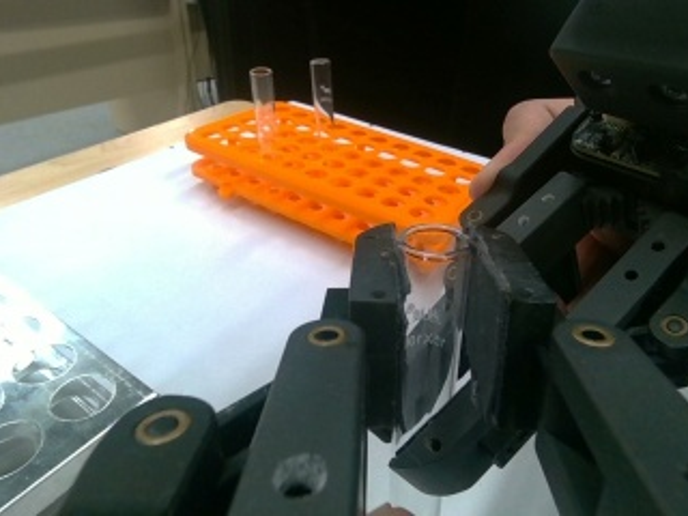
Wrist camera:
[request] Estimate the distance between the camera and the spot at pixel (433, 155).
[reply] 0.390 metres.
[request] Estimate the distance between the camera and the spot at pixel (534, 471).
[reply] 0.215 metres.
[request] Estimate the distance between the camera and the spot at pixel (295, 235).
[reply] 0.373 metres.
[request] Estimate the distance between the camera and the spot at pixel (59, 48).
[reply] 1.434 metres.
